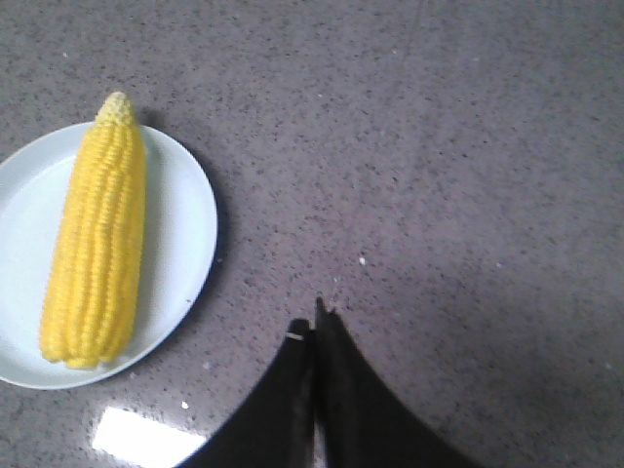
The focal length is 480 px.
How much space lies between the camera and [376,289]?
304mm

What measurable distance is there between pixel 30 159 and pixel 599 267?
38.7 centimetres

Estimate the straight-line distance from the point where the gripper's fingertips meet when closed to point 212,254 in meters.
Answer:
0.197

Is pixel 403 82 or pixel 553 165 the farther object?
pixel 403 82

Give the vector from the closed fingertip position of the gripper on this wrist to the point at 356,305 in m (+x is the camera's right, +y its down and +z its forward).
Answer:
(0.027, 0.020, 0.185)

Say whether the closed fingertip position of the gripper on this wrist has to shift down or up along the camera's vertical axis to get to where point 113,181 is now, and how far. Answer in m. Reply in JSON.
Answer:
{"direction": "up", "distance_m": 0.057}

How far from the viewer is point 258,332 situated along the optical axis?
0.302 meters

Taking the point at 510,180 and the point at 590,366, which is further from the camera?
the point at 510,180

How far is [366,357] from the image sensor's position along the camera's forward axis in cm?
29.0

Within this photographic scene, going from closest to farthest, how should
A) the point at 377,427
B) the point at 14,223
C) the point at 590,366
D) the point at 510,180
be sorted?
the point at 377,427 < the point at 590,366 < the point at 510,180 < the point at 14,223

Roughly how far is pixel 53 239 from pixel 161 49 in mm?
172

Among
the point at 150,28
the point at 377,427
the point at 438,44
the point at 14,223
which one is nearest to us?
the point at 377,427

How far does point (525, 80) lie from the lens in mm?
348

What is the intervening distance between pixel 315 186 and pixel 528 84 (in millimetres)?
170

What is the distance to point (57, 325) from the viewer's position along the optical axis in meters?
0.271

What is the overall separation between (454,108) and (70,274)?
0.900 ft

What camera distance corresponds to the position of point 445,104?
347 millimetres

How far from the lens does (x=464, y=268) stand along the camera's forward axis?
303 millimetres

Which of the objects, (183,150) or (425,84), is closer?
(183,150)

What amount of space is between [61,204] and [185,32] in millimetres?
169

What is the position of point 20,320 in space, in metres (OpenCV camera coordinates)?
(-0.188, 0.064, 0.317)

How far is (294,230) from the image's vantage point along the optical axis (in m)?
0.324

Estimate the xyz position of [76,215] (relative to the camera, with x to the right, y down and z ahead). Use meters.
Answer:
(-0.141, -0.004, 0.293)

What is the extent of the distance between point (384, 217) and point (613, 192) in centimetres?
14.6

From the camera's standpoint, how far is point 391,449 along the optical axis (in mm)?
64

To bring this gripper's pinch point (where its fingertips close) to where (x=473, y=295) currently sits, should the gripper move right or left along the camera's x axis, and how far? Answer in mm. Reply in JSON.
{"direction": "right", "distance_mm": 98}

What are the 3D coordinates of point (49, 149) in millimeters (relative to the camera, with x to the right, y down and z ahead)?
(-187, -53, 348)
